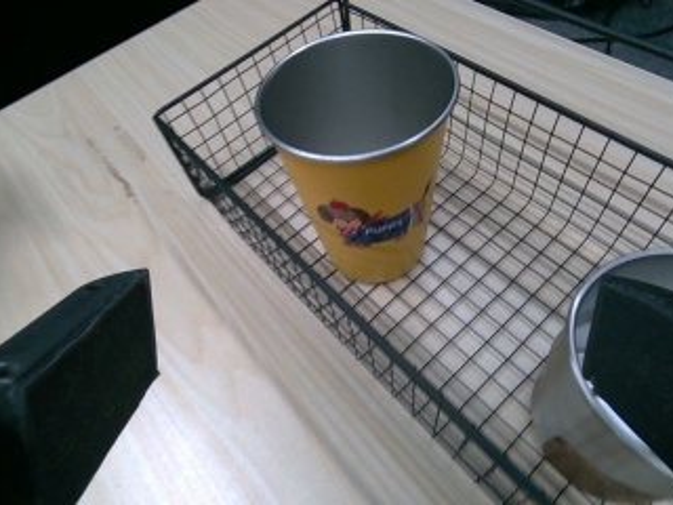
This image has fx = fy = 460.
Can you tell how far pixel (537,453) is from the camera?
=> Pixel (537,453) has a depth from the camera of 211 mm.
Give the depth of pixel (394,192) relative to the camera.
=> The depth at pixel (394,192) is 191 mm.
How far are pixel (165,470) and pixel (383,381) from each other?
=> The 3D distance between pixel (165,470) and pixel (383,381) comes to 119 mm.
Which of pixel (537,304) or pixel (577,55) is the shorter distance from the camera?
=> Between pixel (537,304) and pixel (577,55), the one that comes first in depth is pixel (537,304).
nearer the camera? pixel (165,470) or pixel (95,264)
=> Between pixel (95,264) and pixel (165,470), the nearer to the camera turns out to be pixel (165,470).
